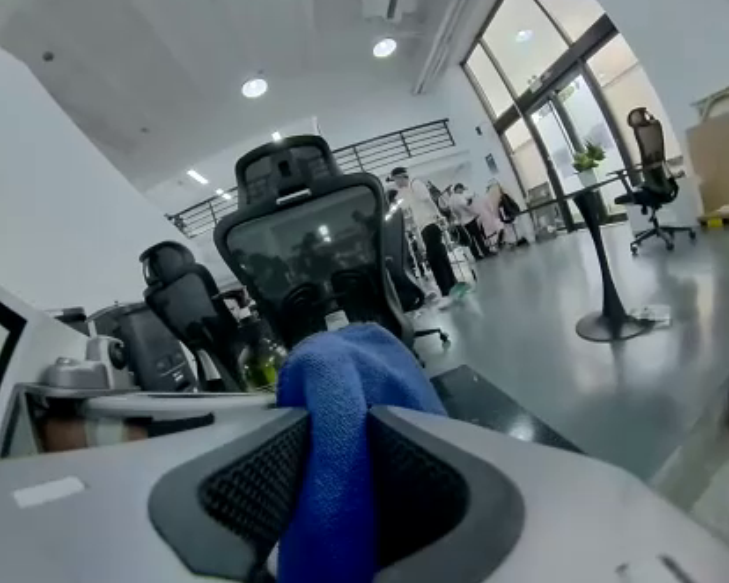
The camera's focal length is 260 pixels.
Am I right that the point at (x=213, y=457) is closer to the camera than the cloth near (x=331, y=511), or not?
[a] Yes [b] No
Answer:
[a]
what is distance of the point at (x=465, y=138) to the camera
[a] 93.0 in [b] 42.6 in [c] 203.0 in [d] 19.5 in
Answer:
[c]
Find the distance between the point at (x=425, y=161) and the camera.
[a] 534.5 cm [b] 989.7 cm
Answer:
[a]
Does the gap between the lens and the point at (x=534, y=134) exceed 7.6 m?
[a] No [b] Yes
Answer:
[a]
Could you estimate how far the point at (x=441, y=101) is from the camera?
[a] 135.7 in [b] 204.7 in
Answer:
[b]
